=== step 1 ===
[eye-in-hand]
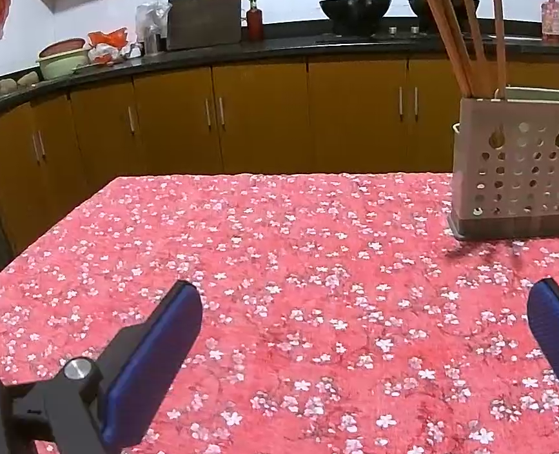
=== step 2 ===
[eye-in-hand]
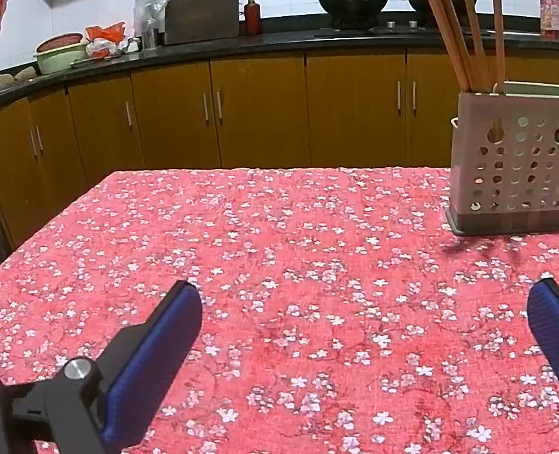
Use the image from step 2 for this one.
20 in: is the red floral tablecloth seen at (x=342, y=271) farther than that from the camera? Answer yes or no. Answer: No.
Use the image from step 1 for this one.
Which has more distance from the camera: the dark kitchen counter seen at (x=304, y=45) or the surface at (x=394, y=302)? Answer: The dark kitchen counter seen at (x=304, y=45) is farther.
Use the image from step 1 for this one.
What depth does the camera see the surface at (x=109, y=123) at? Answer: Approximately 64.5 in.
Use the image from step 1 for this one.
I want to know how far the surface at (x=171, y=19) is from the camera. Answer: Estimated at 73.0 in.
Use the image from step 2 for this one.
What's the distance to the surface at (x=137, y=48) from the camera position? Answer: 75.6 in or so.
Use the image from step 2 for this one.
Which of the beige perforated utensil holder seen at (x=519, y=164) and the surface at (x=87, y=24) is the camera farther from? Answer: The surface at (x=87, y=24) is further away.
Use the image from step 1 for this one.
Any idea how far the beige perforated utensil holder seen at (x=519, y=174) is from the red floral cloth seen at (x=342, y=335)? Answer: roughly 8.7 in
